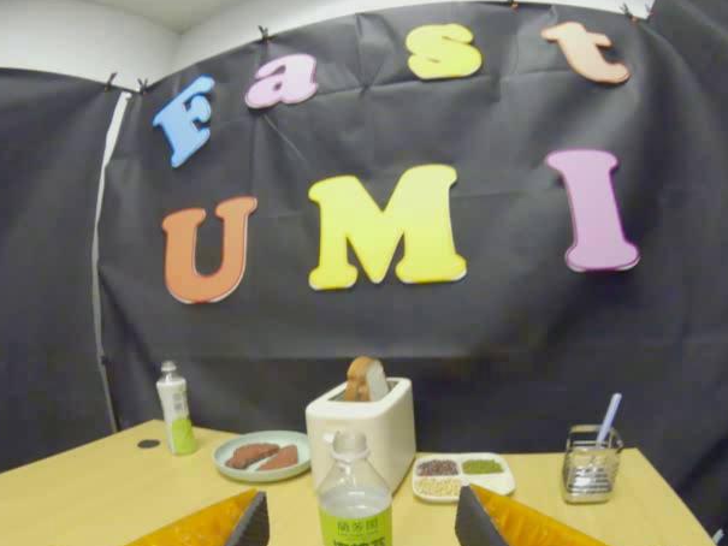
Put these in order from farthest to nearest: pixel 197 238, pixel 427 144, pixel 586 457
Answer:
pixel 197 238 > pixel 427 144 > pixel 586 457

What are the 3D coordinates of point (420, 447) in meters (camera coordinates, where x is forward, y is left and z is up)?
(0.722, -0.120, -0.413)

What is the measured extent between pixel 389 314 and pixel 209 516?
0.699m

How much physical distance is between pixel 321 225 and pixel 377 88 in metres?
0.438

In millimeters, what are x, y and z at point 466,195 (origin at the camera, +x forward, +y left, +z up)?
(783, -211, 193)

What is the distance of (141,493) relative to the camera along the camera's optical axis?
0.447m

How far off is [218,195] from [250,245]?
0.213 meters

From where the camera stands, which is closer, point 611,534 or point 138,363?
point 611,534

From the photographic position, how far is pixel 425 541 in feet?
1.110

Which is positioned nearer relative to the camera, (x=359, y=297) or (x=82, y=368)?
(x=359, y=297)

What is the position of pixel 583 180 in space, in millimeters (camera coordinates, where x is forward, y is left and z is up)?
(702, -452, 245)

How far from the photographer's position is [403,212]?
32.16 inches

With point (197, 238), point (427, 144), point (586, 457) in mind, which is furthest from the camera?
point (197, 238)

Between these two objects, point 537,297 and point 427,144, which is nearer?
point 537,297

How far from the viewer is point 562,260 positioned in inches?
27.37

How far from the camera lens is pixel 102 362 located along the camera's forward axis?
1.009 m

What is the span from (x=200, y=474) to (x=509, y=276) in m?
0.727

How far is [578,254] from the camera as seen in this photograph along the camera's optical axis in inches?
27.01

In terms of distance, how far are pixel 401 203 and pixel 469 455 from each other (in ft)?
1.917

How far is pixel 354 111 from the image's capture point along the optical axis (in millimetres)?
884

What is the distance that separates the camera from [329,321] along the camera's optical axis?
0.825m

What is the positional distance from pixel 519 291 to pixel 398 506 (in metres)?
0.500

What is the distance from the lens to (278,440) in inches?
27.20
